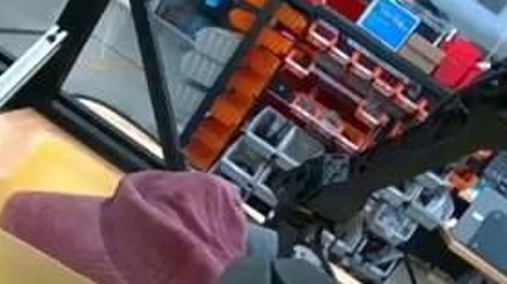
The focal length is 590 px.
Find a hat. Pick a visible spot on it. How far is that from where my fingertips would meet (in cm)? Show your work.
Where the fingertips would meet: pixel (266, 268), depth: about 10.9 cm
Hat: pixel (152, 239), depth: about 35.7 cm
Forward = object depth - fingertip depth = 35.7 - 10.9 = 24.8 cm
Right of the fingertips: about -4.5 cm
Down from the fingertips: about 2.4 cm
Straight-line distance = sqrt(forward^2 + right^2 + down^2) = sqrt(24.8^2 + (-4.5)^2 + 2.4^2) = 25.3 cm
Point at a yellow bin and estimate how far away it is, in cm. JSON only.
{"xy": [10, 281], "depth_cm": 37.1}
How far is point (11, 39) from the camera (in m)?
3.116
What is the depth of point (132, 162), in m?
0.709
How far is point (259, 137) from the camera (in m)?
2.160
